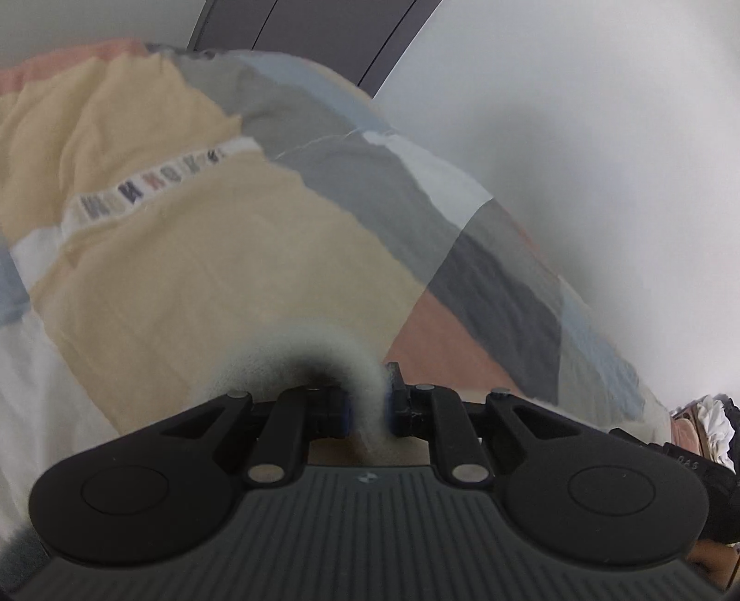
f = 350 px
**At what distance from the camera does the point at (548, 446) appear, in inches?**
around 2.5 inches

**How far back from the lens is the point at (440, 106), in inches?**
around 37.3 inches

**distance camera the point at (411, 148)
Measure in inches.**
around 20.8 inches

